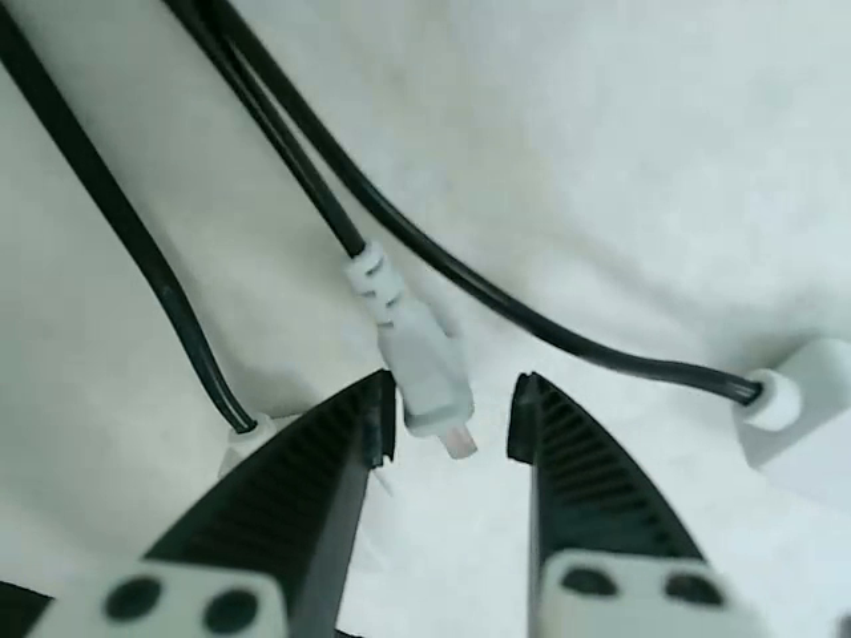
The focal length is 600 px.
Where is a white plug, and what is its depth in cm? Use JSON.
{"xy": [423, 359], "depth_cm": 12.2}
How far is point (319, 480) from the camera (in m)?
0.098
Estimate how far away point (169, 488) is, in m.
0.191
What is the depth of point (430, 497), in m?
0.175
